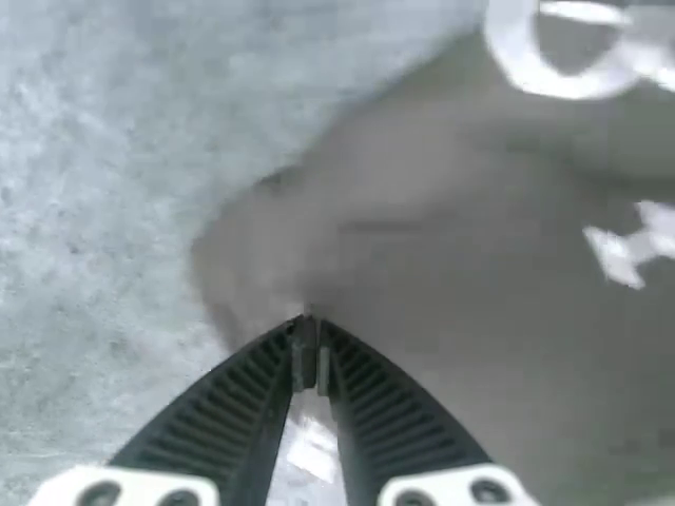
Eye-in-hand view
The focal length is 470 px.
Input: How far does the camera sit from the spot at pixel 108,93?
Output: 12.3 centimeters
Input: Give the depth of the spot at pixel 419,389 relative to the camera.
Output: 10.3 centimeters
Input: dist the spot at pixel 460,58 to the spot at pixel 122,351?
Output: 13.9 centimeters
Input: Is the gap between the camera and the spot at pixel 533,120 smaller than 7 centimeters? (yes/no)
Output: No
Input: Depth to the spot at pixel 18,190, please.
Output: 13.6 centimeters
